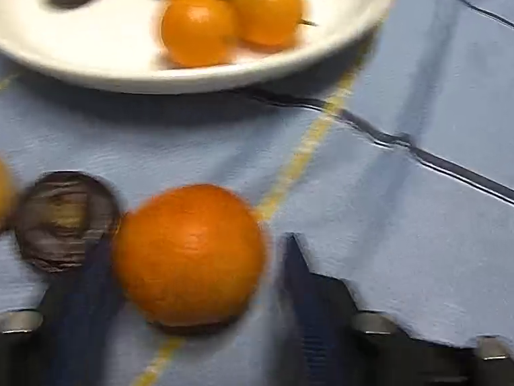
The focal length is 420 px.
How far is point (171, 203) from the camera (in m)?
0.115
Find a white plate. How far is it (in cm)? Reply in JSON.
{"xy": [104, 42], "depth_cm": 21.3}
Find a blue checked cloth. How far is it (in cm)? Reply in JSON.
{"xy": [512, 121], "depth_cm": 17.6}
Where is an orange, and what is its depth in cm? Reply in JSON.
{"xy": [190, 252], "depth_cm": 10.4}
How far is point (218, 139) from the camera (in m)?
0.176
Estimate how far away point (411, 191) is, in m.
0.155
